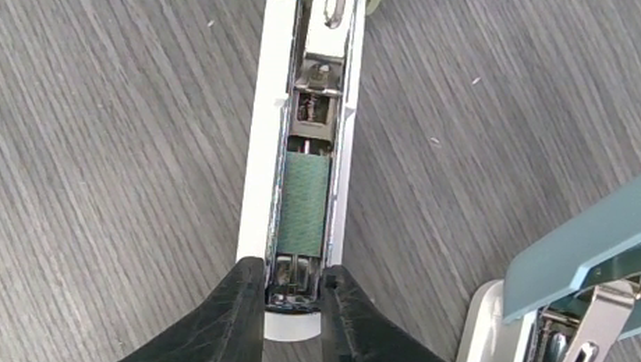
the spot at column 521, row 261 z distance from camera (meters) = 0.164
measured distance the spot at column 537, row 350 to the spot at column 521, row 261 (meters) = 0.024
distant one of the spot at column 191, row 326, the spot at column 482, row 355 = spot at column 482, row 355
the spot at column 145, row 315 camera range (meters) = 0.166
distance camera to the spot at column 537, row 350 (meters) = 0.153
